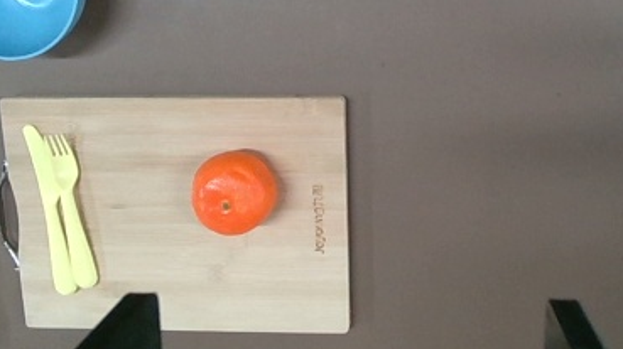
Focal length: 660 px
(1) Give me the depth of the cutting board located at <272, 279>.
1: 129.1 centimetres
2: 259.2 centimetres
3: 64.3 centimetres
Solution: 3
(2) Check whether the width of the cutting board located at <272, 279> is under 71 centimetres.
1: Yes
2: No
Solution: 1
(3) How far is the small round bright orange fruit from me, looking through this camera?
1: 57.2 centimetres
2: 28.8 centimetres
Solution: 1
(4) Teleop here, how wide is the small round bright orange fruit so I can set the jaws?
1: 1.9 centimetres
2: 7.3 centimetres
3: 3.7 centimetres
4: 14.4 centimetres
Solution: 2
